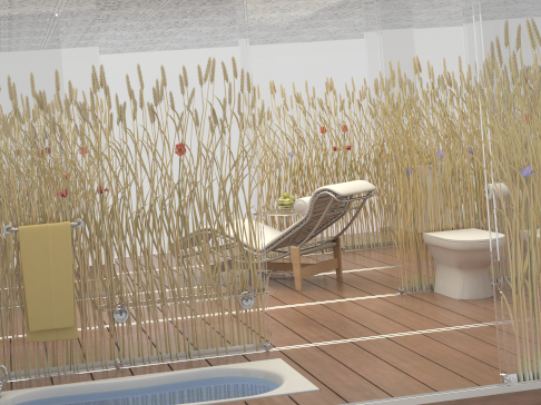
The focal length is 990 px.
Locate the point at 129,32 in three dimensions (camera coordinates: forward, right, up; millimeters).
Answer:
(5497, -795, 960)

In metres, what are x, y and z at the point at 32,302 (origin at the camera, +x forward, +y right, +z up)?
(5.36, -1.30, -0.55)

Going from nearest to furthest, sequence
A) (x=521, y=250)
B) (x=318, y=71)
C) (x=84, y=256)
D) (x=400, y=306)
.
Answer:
(x=521, y=250) → (x=84, y=256) → (x=400, y=306) → (x=318, y=71)

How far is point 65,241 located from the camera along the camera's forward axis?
212 inches

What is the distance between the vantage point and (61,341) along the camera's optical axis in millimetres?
5505

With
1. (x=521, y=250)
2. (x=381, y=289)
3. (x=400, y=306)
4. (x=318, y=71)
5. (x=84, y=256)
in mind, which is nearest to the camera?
(x=521, y=250)

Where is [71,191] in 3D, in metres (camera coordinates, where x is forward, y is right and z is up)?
(5.47, -1.11, 0.06)

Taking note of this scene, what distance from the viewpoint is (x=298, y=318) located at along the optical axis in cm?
673

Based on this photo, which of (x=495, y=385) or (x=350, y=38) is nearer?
(x=495, y=385)

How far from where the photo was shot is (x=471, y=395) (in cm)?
481

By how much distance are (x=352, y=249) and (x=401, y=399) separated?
17.1 ft

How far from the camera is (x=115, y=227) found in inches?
218

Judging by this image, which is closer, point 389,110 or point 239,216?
point 239,216

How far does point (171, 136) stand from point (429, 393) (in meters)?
1.98

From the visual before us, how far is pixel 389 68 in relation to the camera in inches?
285

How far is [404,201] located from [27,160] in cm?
304

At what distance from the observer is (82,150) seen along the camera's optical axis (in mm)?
5470

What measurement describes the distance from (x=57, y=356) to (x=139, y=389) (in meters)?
0.55

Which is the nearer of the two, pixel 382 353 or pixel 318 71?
pixel 382 353

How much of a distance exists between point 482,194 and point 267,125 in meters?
2.74

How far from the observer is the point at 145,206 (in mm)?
5580

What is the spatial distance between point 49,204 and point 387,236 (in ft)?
16.9

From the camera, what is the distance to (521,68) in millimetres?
4759
